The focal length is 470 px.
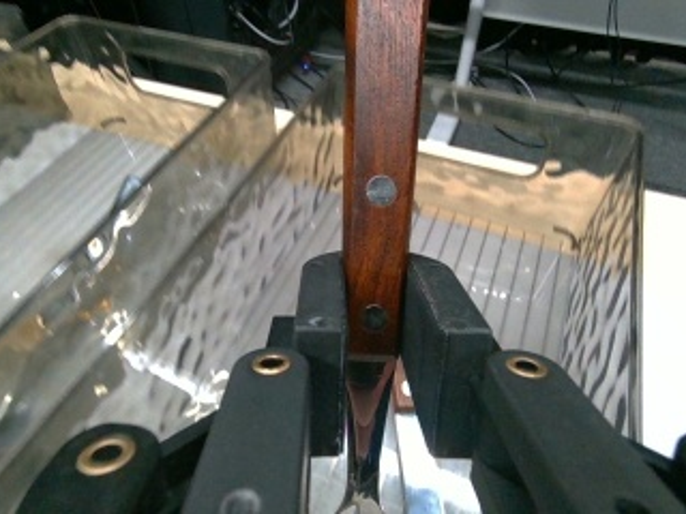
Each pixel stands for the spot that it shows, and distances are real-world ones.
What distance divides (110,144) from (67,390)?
0.245 meters

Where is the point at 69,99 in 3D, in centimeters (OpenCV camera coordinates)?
(-19.0, -11.0, 31.6)

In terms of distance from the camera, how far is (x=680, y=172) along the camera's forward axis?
1.327 metres

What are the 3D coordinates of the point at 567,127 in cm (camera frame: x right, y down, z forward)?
(10.8, -6.3, 22.8)

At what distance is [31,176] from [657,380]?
38.3 centimetres

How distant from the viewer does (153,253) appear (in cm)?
21.1

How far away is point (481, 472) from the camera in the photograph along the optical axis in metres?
0.072

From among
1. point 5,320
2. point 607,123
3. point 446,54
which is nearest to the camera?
point 5,320

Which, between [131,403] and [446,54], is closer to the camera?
[131,403]

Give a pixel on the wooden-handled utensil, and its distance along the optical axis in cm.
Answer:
(382, 161), 8.3 cm

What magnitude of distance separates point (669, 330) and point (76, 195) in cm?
35.2

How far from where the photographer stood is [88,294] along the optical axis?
17.9 centimetres

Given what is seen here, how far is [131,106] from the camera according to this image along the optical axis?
32.6 centimetres

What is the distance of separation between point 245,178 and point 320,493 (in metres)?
0.132

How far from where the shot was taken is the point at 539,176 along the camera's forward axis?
0.256 meters

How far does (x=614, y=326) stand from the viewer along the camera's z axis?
0.167 m

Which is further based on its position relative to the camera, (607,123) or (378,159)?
(607,123)

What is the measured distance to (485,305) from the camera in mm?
243
